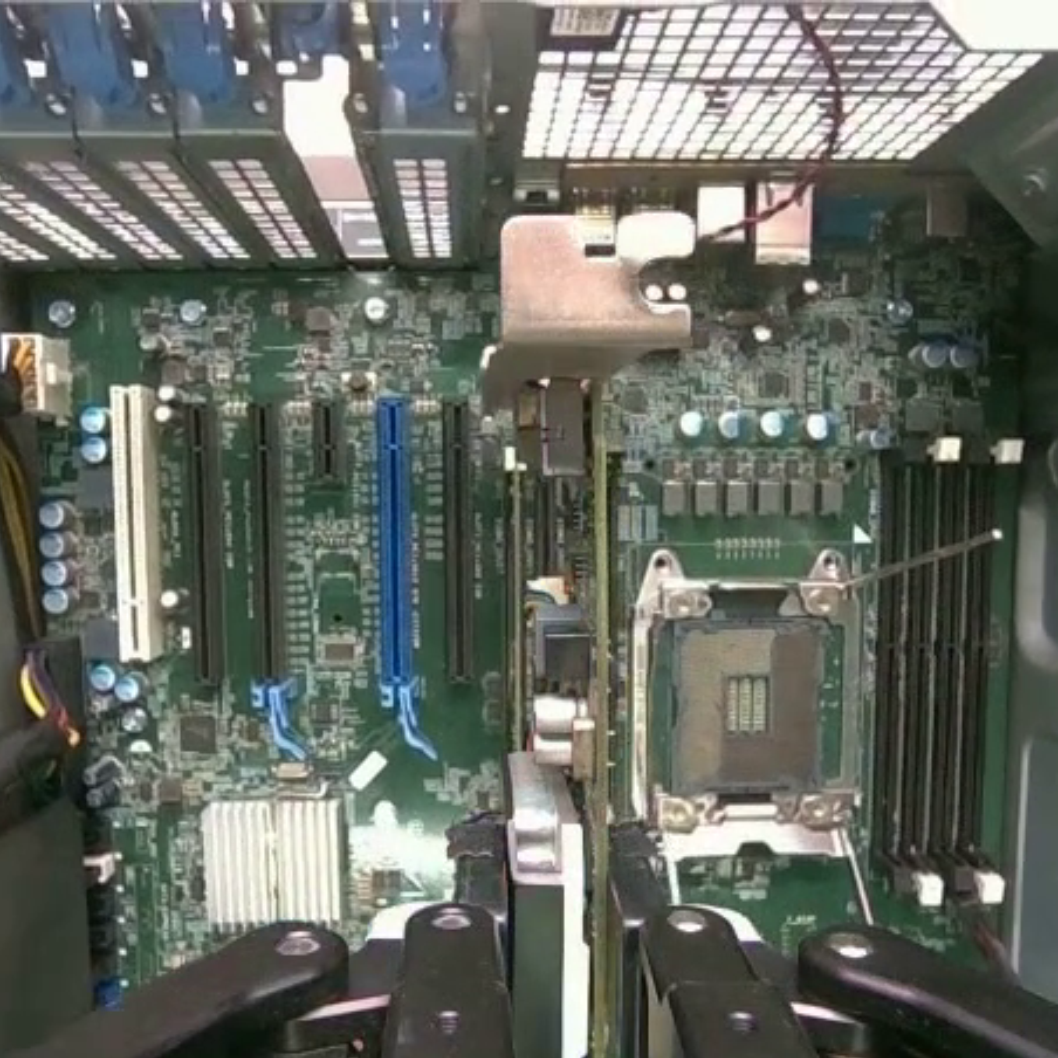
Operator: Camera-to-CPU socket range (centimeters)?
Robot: 30.7cm.
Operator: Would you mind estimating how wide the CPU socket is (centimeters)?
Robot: 7.7cm.
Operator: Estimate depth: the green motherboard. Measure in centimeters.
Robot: 30.2cm.
